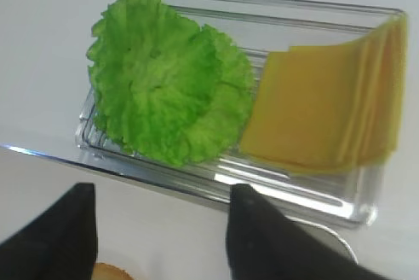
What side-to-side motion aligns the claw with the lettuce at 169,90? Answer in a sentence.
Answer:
The TCP must translate sideways to align with the lettuce at 169,90, by 0.006m to the right.
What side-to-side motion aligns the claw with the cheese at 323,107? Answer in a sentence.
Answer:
The TCP must translate sideways to align with the cheese at 323,107, by 0.104m to the right.
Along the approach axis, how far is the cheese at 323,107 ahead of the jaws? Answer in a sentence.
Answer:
In the gripper's forward direction, the gap from the tips to the cheese at 323,107 measures 0.155m.
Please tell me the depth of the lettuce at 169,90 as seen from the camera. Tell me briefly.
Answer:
The lettuce at 169,90 lies at roughly 0.315m from the camera.
